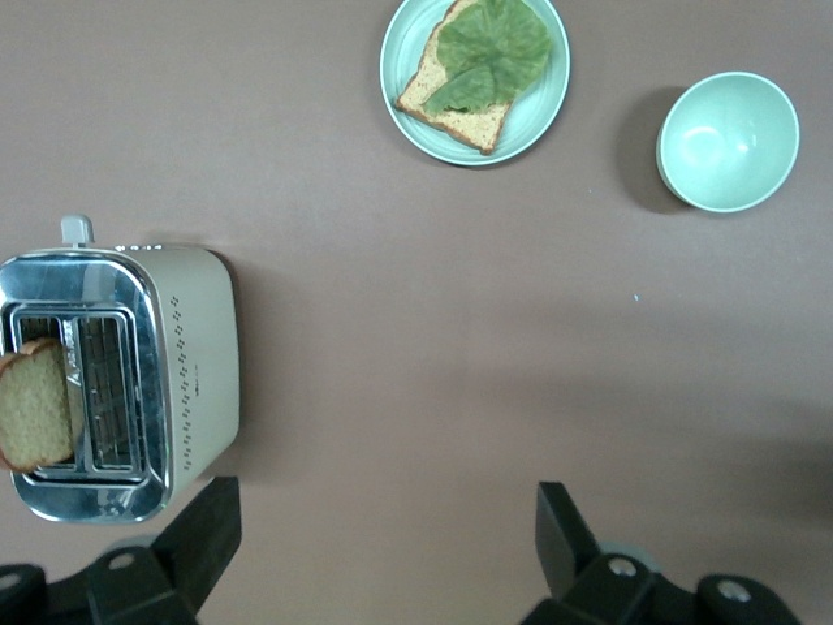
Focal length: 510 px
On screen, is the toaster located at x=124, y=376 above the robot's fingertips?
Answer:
Yes.
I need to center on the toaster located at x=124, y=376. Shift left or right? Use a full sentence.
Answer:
In the photo, the toaster located at x=124, y=376 is found to the left of the gripper.
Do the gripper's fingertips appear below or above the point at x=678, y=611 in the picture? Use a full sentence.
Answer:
The gripper's fingertips appear above the point at x=678, y=611 in the picture.
